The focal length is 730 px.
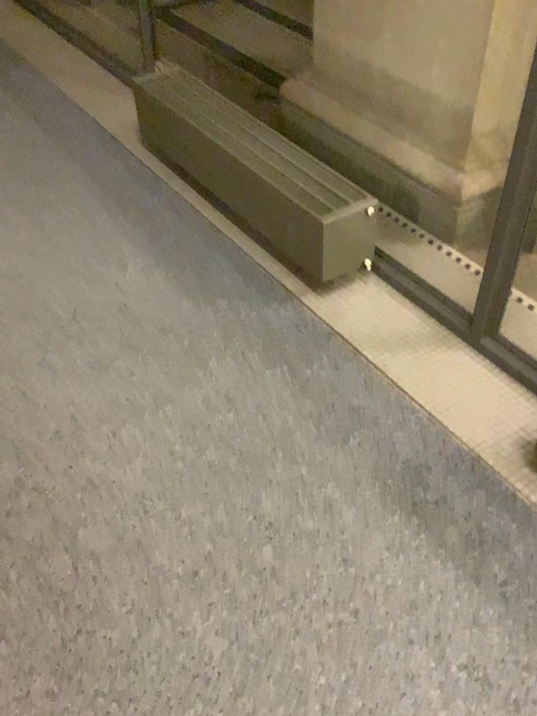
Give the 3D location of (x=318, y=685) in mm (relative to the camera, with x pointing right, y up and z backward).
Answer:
(91, -598, -1327)

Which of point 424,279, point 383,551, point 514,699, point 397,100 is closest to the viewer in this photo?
point 514,699

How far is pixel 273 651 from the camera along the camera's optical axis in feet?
4.52

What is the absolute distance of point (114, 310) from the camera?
2.15 m

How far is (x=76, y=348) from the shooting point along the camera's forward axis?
6.66 ft

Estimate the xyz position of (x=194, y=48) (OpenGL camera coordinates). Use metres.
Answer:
(-0.38, 1.57, -3.70)

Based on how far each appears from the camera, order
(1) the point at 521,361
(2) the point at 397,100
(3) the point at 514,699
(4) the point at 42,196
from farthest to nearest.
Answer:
(4) the point at 42,196 → (2) the point at 397,100 → (1) the point at 521,361 → (3) the point at 514,699

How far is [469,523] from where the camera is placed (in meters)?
1.57

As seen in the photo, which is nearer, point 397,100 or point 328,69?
point 397,100

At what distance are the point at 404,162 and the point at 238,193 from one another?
58 centimetres

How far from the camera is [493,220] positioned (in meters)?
1.78

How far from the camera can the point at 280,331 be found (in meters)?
2.07

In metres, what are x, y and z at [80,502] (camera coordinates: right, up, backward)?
(-0.42, -0.32, -1.64)

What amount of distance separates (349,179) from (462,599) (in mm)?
1720

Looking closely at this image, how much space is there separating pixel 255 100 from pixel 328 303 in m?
1.60

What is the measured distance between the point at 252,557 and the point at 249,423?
0.38 metres

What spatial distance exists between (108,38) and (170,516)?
122 inches

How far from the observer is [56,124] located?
3.06 metres

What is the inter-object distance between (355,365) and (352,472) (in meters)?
0.37

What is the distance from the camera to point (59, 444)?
5.81 ft

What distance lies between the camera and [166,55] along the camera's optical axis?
3647mm

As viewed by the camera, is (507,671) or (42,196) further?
(42,196)

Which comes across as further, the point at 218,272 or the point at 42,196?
the point at 42,196
